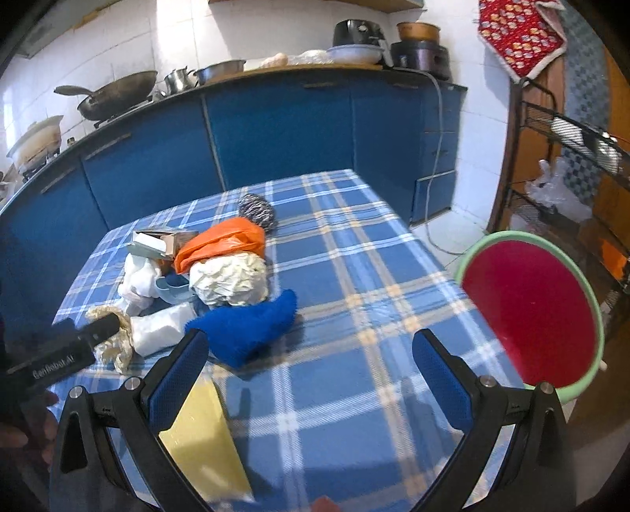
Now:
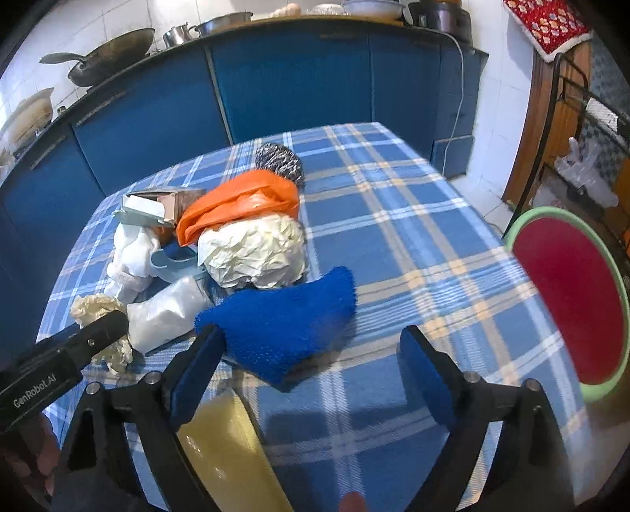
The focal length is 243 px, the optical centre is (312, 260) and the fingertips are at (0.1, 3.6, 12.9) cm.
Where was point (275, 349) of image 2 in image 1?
[239, 349]
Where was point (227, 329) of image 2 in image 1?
[207, 331]
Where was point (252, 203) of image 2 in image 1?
[228, 244]
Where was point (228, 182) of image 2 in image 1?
[215, 227]
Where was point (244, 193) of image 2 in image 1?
[223, 237]
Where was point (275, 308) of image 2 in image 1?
[240, 316]
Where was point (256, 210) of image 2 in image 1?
[231, 249]
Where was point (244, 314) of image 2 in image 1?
[219, 321]
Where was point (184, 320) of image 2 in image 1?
[179, 334]
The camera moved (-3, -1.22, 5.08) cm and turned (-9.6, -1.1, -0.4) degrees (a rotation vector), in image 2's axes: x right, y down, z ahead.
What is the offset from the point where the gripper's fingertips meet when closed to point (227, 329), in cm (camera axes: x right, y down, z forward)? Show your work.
Match in image 1: (207, 331)
Lens distortion: too large to triangulate
Depth ≈ 11.3 cm
Right of the camera ≈ -4.2 cm
Down from the camera ≈ 3.4 cm
Offset = (right, down, depth) − fingertips = (-4.2, 3.4, 11.3) − (0.1, 3.6, 12.9) = (-4.3, -0.2, -1.6) cm
If I closed now, would that point be between the fingertips? maybe
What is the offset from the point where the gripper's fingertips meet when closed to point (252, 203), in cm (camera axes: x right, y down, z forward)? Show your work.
Match in image 1: (228, 244)
Lens distortion: too large to triangulate
Depth ≈ 14.3 cm
Right of the camera ≈ -3.7 cm
Down from the camera ≈ -3.5 cm
Offset = (right, down, depth) − fingertips = (-3.7, -3.5, 14.3) − (0.1, 3.6, 12.9) = (-3.8, -7.1, 1.4) cm
If I closed now, would that point be between the fingertips? no
